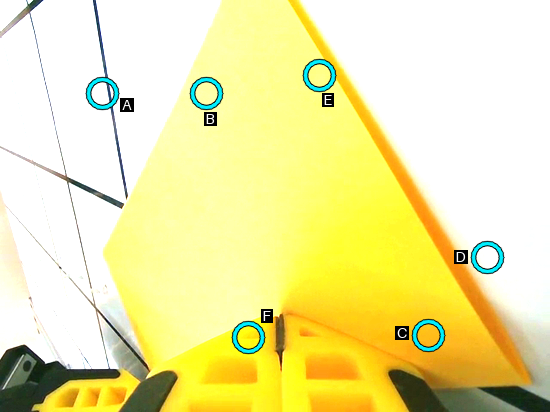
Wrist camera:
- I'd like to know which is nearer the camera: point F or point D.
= point D
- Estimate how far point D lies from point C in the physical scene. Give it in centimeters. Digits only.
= 2.0
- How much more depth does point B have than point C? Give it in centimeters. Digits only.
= 2.9
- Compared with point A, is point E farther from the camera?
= No
